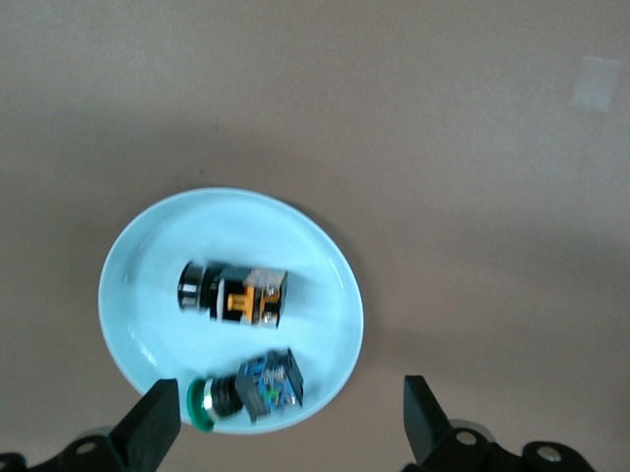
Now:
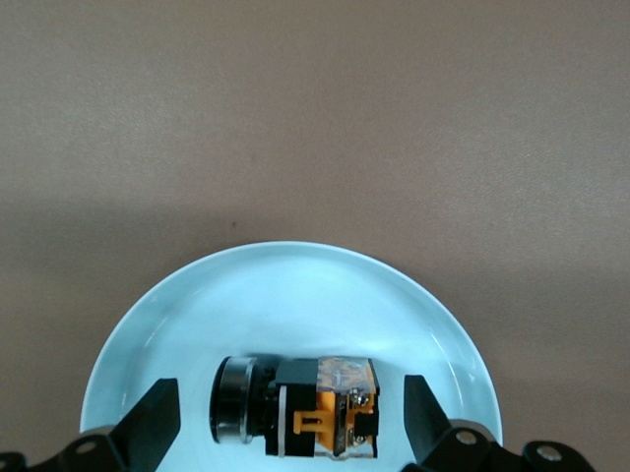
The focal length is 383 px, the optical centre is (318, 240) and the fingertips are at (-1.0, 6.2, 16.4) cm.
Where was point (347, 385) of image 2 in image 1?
[263, 285]
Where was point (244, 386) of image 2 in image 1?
[199, 279]
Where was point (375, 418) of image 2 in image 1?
[278, 306]
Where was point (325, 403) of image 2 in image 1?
[248, 294]
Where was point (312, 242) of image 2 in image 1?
[256, 190]
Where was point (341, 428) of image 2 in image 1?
[256, 309]
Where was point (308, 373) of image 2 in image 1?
[241, 275]
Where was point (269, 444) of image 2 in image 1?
[211, 312]
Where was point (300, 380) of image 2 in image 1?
[234, 278]
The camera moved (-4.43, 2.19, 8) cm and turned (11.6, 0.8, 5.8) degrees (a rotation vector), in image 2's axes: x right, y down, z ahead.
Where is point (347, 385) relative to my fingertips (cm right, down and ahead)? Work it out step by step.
Same point in image 1: (263, 285)
Lens distortion: small
Without the rotation = (263, 285) rotated by (-11.6, -0.8, -5.8) degrees = (264, 373)
Parallax in x = 264 - 347 = -83 px
Pixels from centre = 264 - 318 = -54 px
Depth = (focal length · move right - pixels from centre · move ahead) / parallax = (383 · (-4.43) - (-54) · 8) / (-83) = (-1696.69 - (-432)) / (-83) = -1264.69 / (-83) = 15.2 cm
Right of the camera = (x - centre x) · depth / focal length = (347 - 318) · 15.2 / 383 = 1.2 cm
Down from the camera = (y - centre y) · depth / focal length = (385 - 240) · 15.2 / 383 = 5.8 cm
From the fingertips = (right, down, depth) - fingertips = (1.2, 5.8, 15.2) - (-1.0, 6.2, 16.4) = (2.2, -0.4, -1.2) cm
Between the fingers? maybe
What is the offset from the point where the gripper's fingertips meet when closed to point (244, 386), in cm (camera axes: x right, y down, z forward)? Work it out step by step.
Same point in image 1: (199, 279)
Lens distortion: small
Without the rotation = (199, 279) rotated by (-11.6, -0.8, -5.8) degrees = (196, 373)
Parallax in x = 196 - 244 = -48 px
Pixels from centre = 196 - 318 = -122 px
Depth = (focal length · move right - pixels from centre · move ahead) / parallax = (383 · (-4.43) - (-122) · 8) / (-48) = (-1696.69 - (-976)) / (-48) = -720.69 / (-48) = 15.0 cm
Right of the camera = (x - centre x) · depth / focal length = (244 - 318) · 15.0 / 383 = -2.9 cm
Down from the camera = (y - centre y) · depth / focal length = (386 - 240) · 15.0 / 383 = 5.7 cm
From the fingertips = (right, down, depth) - fingertips = (-2.9, 5.7, 15.0) - (-1.0, 6.2, 16.4) = (-1.9, -0.5, -1.4) cm
Between the fingers? yes
